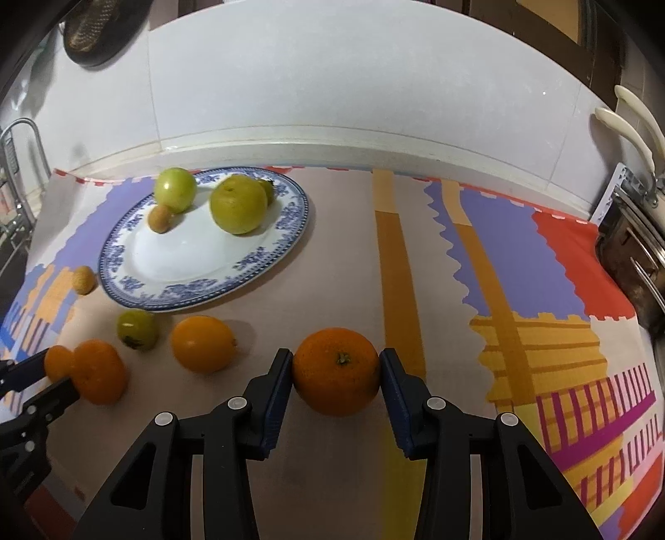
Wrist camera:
Q1. I want to know how far the blue-patterned white plate at <286, 232> is from the camera. Report lengths in mm.
A1. 200 mm

Q2. How far does pixel <155, 237> lie from the point of view of this shot in mm?
A2. 205 mm

Q3. How far from pixel <227, 267> is the blue-patterned white plate at <286, 232> in mm?
A3. 55 mm

Q4. Depth reading at pixel <320, 422> in mm?
A4. 119 mm

Q5. Distance from camera to pixel <424, 208>: does it exceed 110 mm? (Y/N)
A5. Y

Q6. Pixel <227, 267> — depth in mm?
A6. 176 mm

Q7. Judging from the image, how far is pixel <287, 96> from pixel <424, 208> in mm?
A7. 208 mm

